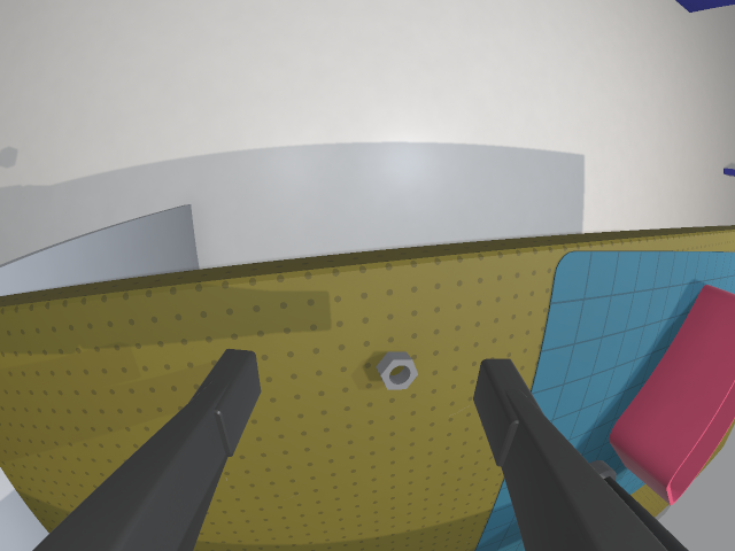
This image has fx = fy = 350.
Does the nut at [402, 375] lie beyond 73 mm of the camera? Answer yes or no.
Yes.
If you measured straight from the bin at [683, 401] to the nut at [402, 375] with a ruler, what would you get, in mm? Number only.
261
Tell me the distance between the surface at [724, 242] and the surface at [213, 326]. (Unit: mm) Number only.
467
